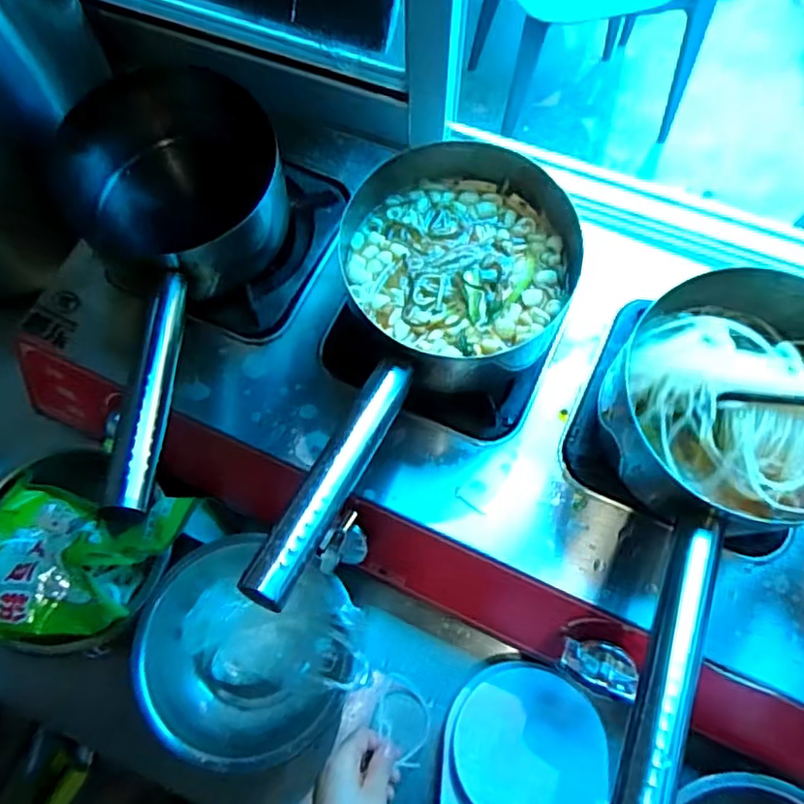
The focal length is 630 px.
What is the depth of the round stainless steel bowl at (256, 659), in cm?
54.6
